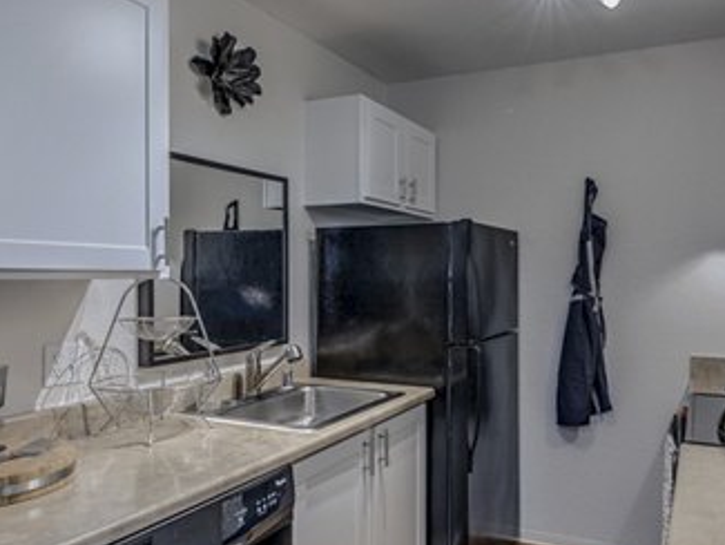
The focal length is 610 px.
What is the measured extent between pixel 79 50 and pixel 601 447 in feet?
8.74

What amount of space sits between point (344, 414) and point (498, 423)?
1065 mm

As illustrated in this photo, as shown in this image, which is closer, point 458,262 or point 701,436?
point 701,436

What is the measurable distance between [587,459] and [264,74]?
234 cm

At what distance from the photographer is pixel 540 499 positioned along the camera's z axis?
3.04 meters

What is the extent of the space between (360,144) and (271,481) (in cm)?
160

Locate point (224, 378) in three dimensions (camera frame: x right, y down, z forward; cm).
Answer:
(-50, 40, 240)

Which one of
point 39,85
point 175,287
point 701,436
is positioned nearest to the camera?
point 39,85

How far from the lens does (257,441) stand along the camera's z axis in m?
1.81

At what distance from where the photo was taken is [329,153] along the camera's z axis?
9.30ft

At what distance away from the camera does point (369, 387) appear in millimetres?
2608

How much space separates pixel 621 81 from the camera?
292 centimetres

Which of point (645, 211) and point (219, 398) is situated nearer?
point (219, 398)

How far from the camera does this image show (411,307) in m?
2.59

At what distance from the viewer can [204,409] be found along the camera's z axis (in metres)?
2.19

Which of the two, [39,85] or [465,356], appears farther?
[465,356]

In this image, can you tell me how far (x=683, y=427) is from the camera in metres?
1.99

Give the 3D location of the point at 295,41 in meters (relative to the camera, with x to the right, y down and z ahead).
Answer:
(-0.28, -1.02, 2.84)

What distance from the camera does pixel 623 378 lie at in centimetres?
285

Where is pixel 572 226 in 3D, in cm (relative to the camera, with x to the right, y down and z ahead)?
(108, -23, 302)

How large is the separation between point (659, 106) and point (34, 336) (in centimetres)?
271

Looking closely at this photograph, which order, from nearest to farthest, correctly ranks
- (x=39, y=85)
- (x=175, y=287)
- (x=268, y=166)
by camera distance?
(x=39, y=85)
(x=175, y=287)
(x=268, y=166)

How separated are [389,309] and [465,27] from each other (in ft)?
4.22
